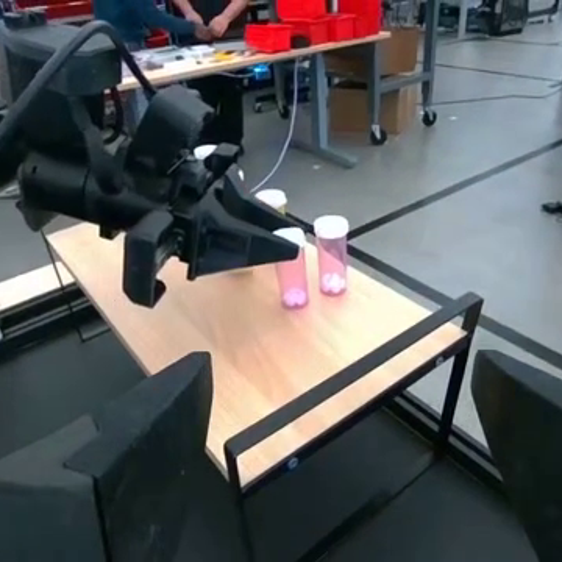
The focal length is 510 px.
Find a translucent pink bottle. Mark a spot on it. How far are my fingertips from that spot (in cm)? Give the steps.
Where the fingertips would meet: pixel (341, 369), depth ≈ 10.9 cm
Translucent pink bottle: pixel (330, 225), depth ≈ 38.9 cm
Ahead = object depth − fingertip depth = 38.9 − 10.9 = 28.0 cm
Right of the fingertips ≈ 1.8 cm
Down from the fingertips ≈ -6.3 cm
Distance = √(ahead² + right² + down²) = √(28.0² + 1.8² + (-6.3)²) = 28.8 cm
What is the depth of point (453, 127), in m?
3.843
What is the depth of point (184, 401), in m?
0.085
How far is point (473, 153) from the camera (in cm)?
336.3
